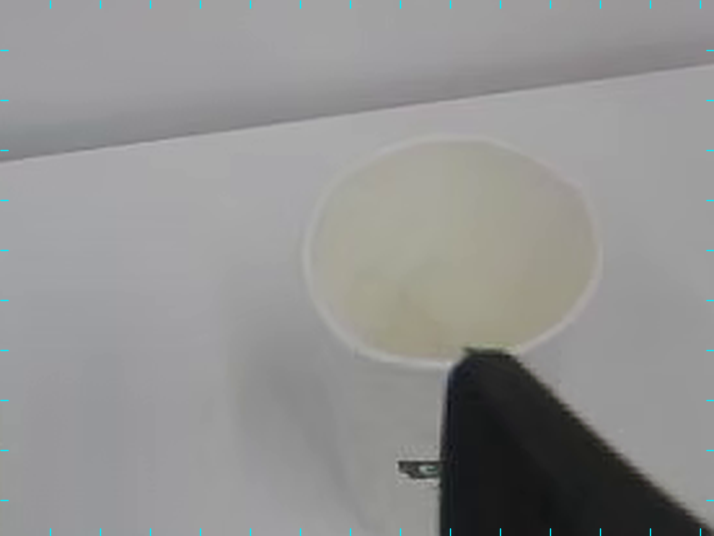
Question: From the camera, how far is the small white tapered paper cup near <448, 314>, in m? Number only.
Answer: 0.441

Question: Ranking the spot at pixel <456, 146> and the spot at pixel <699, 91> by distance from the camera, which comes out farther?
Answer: spot at pixel <699, 91>

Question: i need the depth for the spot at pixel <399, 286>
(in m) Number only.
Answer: 0.428

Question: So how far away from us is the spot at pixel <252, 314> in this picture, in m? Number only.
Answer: 0.507

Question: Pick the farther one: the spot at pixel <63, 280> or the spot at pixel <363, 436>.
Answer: spot at pixel <63, 280>

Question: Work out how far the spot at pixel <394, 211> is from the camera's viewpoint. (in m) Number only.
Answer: 0.409

